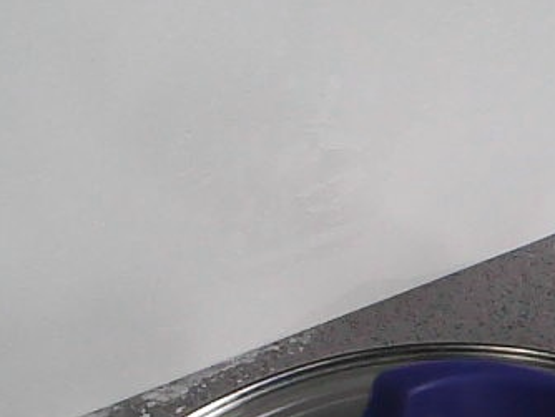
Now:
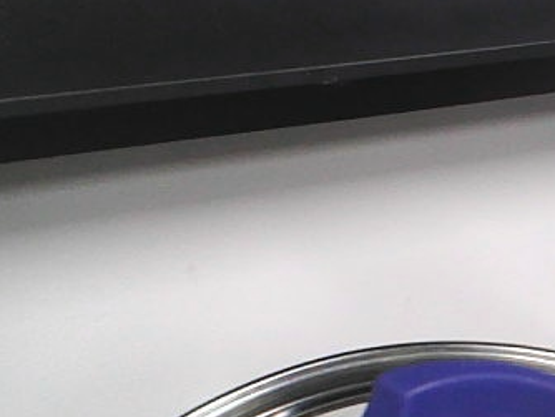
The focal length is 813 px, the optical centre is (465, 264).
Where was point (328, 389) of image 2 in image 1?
moved
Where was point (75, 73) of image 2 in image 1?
out of view
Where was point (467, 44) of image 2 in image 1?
out of view
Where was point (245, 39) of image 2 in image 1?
out of view
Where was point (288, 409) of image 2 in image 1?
moved
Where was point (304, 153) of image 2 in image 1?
out of view
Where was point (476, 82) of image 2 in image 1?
out of view
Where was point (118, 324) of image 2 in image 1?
out of view
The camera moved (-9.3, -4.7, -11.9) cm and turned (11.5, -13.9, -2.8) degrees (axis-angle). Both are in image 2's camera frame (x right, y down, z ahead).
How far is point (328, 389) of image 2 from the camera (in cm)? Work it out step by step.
Match in image 1: it moved, so can't triangulate
Depth by eye ≈ 16.6 cm
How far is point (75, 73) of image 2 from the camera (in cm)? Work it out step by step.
Match in image 1: out of view, so can't triangulate
Depth by eye ≈ 28.6 cm
